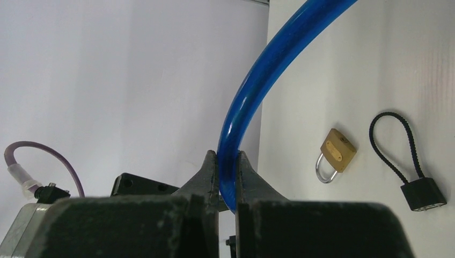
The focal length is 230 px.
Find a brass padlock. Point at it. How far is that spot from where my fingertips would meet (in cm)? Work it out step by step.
Where the fingertips would meet: pixel (228, 157), depth ≈ 14.9 cm
Brass padlock: pixel (338, 150), depth ≈ 40.3 cm
Forward = object depth - fingertip depth = 40.3 - 14.9 = 25.4 cm
Right of the fingertips ≈ 19.2 cm
Down from the fingertips ≈ 1.9 cm
Total distance = sqrt(forward^2 + right^2 + down^2) = sqrt(25.4^2 + 19.2^2 + 1.9^2) = 31.9 cm
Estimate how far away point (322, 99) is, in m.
0.481
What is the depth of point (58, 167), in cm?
67.7
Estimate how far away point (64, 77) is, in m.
0.682
